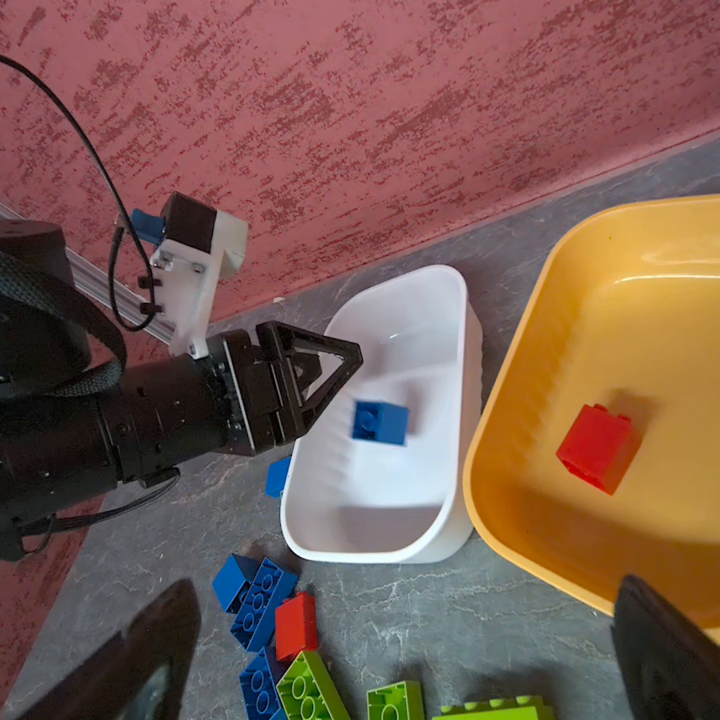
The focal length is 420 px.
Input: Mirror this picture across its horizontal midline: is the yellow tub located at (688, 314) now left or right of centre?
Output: right
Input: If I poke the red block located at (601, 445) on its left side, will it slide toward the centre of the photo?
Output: no
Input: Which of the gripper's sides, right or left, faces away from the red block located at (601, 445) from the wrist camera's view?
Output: left
